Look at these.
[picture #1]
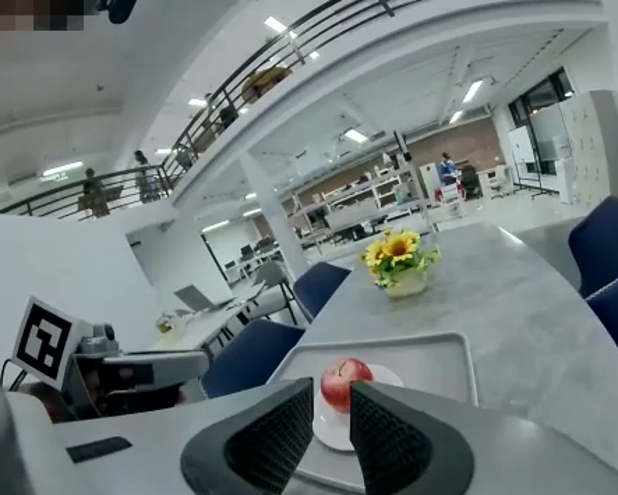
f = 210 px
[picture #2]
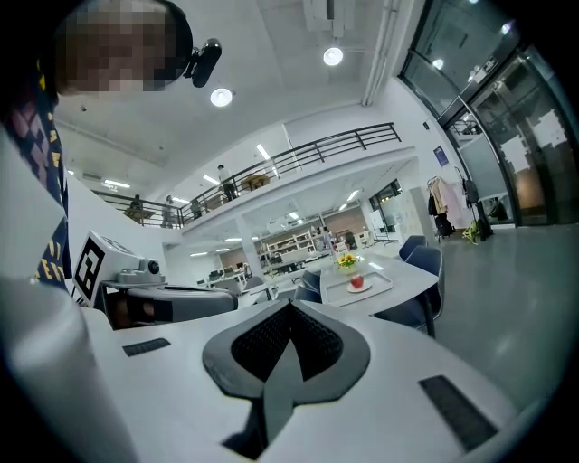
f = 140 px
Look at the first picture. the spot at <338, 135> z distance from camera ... 421 cm.
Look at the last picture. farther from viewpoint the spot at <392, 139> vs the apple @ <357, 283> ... The spot at <392, 139>.
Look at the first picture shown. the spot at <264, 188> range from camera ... 329 cm.
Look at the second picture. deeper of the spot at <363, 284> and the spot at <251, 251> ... The spot at <251, 251>.
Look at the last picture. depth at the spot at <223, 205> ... 371 cm.
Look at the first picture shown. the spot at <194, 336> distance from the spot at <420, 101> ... 564 cm.
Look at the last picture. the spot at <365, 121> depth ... 325 cm.
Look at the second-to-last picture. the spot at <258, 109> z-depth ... 274 cm.
